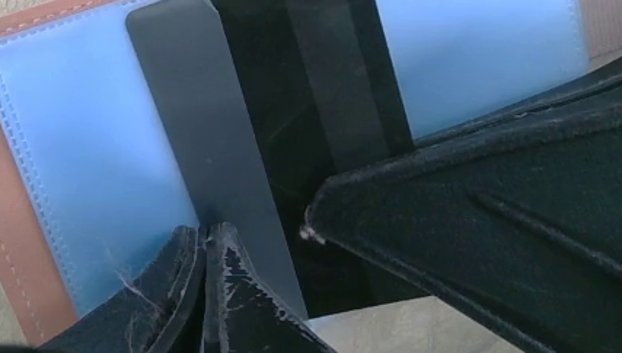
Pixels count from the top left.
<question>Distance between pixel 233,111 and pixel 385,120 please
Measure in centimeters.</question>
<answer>~3.7 cm</answer>
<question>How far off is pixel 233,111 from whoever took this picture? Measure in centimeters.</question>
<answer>That's 14.4 cm.</answer>
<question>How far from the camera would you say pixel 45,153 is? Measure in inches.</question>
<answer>It's roughly 5.2 in from the lens.</answer>
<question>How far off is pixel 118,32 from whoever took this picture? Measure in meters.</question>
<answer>Maybe 0.133 m.</answer>
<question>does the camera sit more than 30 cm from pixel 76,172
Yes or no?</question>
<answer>No.</answer>
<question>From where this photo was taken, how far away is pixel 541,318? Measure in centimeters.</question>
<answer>Depth: 13.7 cm.</answer>
